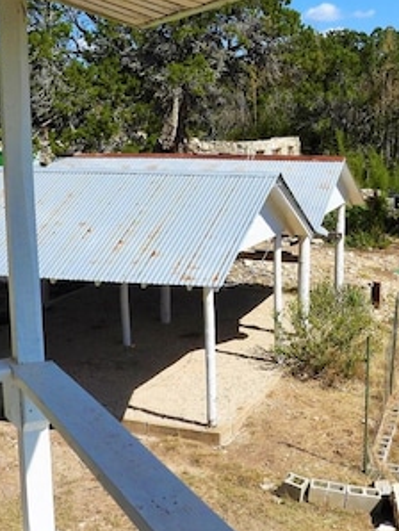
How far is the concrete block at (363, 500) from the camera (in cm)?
648.0
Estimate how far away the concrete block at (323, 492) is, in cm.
656.6
